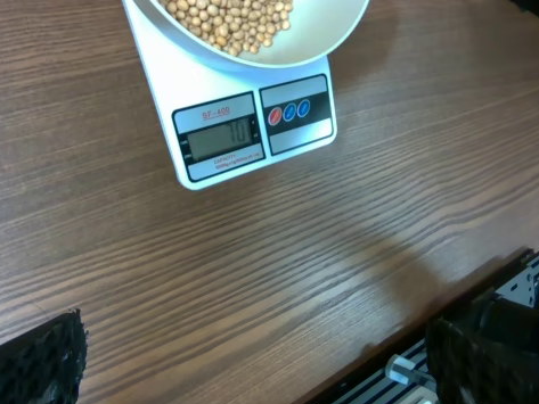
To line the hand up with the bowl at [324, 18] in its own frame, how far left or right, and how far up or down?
4.1 centimetres right, 7.7 centimetres up
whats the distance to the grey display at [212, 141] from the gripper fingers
roughly 20.8 centimetres
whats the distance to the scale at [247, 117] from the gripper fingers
roughly 22.2 centimetres
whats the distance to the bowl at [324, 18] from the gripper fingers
roughly 23.2 centimetres
